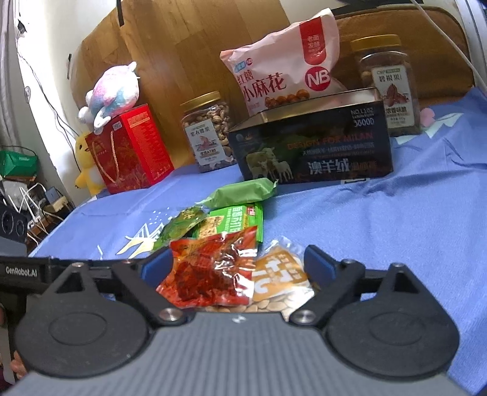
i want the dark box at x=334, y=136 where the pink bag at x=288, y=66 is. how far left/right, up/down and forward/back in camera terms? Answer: Left by 1.8 cm / up by 15.5 cm / forward by 11.1 cm.
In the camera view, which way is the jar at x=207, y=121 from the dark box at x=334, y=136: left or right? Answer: Left.
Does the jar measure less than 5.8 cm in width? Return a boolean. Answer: False
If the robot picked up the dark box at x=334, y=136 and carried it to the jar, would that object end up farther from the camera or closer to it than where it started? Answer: Farther.
